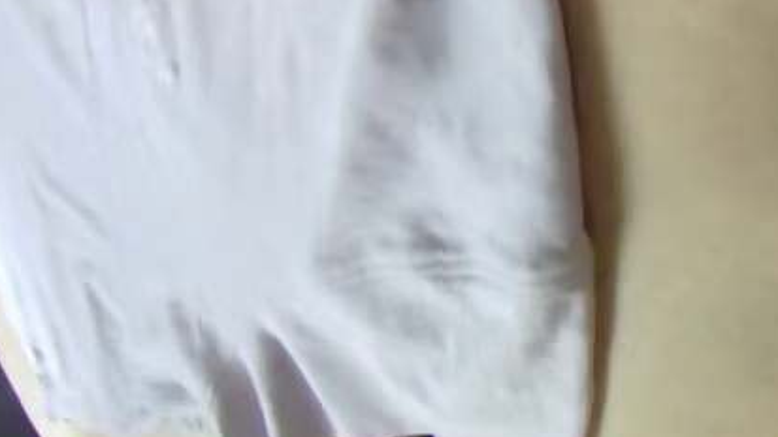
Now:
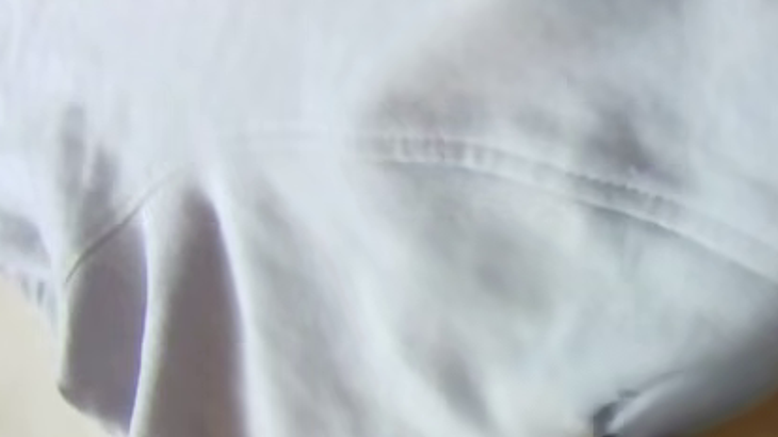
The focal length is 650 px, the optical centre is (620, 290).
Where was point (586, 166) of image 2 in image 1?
[415, 257]
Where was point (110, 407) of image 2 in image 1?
out of view
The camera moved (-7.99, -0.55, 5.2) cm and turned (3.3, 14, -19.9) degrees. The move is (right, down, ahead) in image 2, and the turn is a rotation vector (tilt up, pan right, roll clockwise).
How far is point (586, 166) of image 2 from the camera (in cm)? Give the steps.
Same point in image 1: (415, 257)
Lens distortion: small
Corrected for the turn = (415, 257) rotated by (-3.3, -14, 19.9) degrees = (247, 188)
Disparity in x = 247 - 586 = -339 px
Pixels from centre = 247 - 620 = -373 px
Depth = (focal length * move right - pixels from centre * move ahead) / disparity = (650 * (-7.99) - (-373) * 5.2) / (-339) = (-5193.5 - (-1939.6)) / (-339) = -3253.9 / (-339) = 9.6 cm
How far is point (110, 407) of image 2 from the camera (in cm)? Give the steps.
Same point in image 1: out of view, so can't triangulate
Estimated depth ~ 13.6 cm
